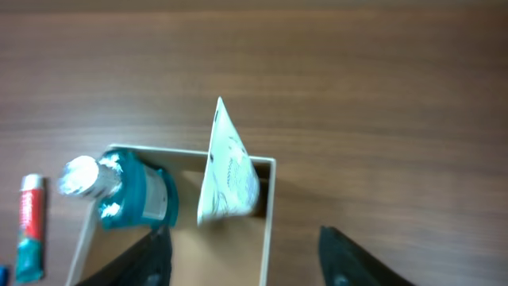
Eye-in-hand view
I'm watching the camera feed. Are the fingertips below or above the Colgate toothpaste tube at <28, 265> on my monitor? above
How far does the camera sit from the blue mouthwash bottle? 24.2 cm
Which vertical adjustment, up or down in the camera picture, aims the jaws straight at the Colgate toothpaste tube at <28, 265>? down
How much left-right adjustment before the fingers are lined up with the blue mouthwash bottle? 11.4 cm to the left
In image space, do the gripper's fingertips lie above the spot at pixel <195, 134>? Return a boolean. false
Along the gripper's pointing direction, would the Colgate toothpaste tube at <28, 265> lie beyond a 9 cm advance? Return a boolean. true
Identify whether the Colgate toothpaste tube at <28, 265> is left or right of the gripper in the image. left
